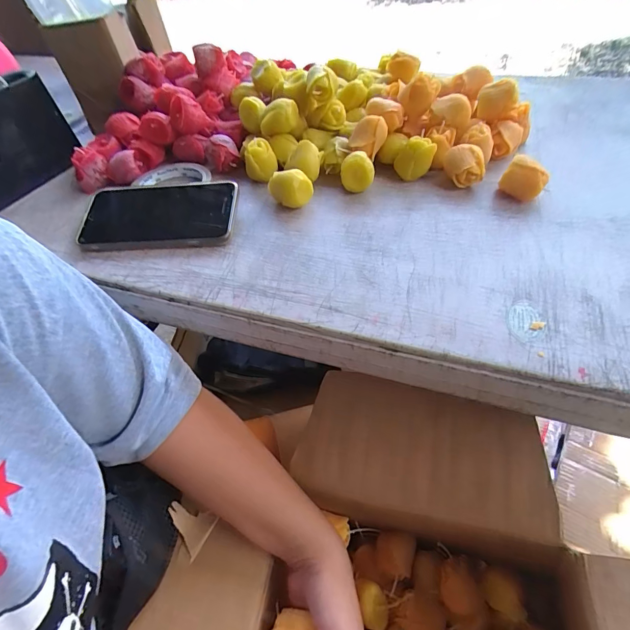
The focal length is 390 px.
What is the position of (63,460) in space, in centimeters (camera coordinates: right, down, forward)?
(-14.8, 8.6, 22.6)

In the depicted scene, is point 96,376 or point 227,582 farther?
point 227,582

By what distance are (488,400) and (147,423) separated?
0.272 m

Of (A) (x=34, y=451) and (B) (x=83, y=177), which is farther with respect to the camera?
(B) (x=83, y=177)

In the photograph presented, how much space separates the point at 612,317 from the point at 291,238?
26.6 centimetres

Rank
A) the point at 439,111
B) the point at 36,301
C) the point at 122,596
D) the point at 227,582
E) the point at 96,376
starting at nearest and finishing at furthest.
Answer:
1. the point at 36,301
2. the point at 96,376
3. the point at 122,596
4. the point at 227,582
5. the point at 439,111

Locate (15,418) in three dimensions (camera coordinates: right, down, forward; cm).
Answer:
(-15.4, 5.3, 19.8)

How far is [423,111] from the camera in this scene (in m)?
0.443

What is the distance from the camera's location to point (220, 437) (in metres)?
0.330

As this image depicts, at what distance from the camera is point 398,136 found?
0.430m

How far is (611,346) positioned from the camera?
269mm

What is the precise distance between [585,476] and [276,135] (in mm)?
826

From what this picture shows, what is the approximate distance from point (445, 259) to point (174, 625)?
1.240ft

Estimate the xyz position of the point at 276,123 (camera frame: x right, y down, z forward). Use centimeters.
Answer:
(-4.3, -21.5, 43.2)

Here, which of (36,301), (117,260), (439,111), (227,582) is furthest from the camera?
(439,111)

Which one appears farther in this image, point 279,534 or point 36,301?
point 279,534

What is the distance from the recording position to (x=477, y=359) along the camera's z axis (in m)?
0.273

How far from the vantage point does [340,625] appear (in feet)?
0.876

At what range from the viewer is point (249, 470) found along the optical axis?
0.324 meters

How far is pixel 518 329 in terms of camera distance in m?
0.285

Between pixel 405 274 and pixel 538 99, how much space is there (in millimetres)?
432

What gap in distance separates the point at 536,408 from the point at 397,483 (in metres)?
0.128

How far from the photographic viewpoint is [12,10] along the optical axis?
70.8 cm
